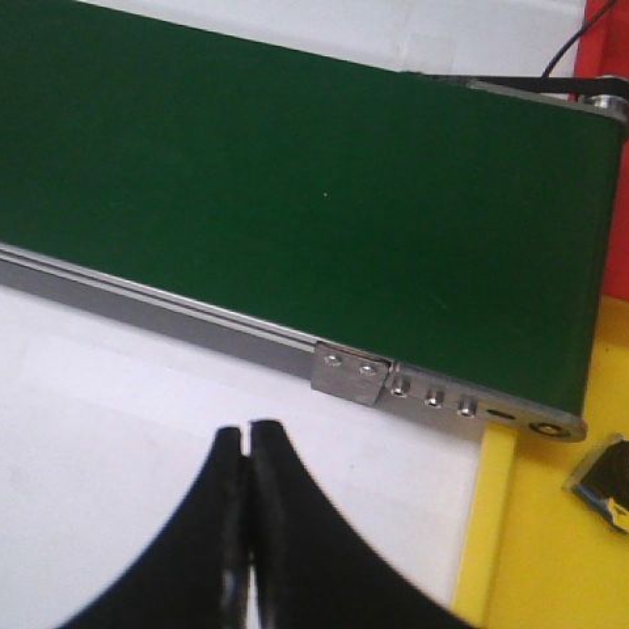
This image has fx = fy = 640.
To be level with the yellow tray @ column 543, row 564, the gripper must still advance 14.3 cm.
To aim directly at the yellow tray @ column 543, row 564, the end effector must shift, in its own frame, down.
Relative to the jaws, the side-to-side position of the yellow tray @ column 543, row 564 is 13.5 cm to the right.
